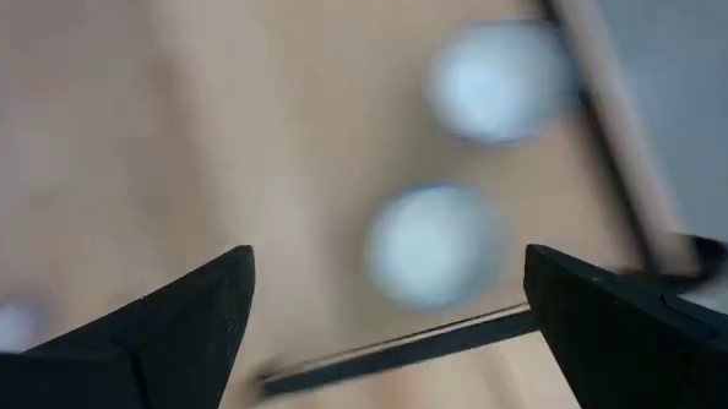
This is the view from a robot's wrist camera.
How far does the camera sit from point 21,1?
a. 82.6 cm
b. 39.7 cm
b
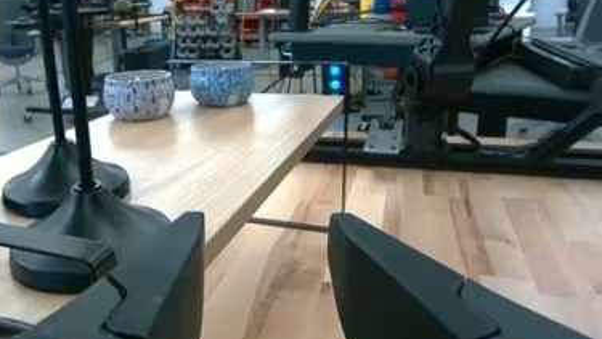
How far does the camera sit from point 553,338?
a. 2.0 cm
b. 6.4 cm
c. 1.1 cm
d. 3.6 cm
b
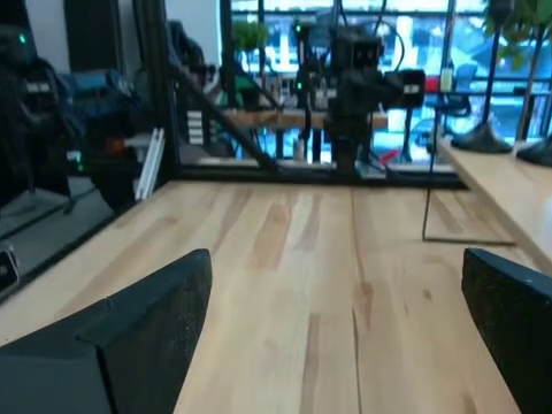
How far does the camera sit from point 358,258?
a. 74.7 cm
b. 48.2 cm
b
